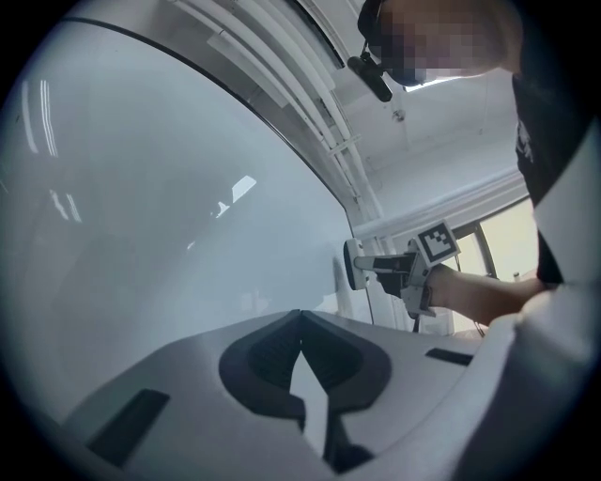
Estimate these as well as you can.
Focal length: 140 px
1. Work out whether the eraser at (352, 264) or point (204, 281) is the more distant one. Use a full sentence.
Of the eraser at (352, 264) and point (204, 281), the more distant from the viewpoint is the eraser at (352, 264).
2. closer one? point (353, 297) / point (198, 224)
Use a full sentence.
Point (353, 297) and point (198, 224) differ in depth, and the closer of them is point (198, 224).
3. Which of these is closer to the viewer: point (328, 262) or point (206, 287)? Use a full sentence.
Comparing point (328, 262) with point (206, 287), the nearer to the camera is point (206, 287).
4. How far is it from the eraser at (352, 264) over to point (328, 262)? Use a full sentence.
The distance of the eraser at (352, 264) from point (328, 262) is about 5.2 centimetres.
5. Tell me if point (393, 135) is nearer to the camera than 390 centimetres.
Yep.
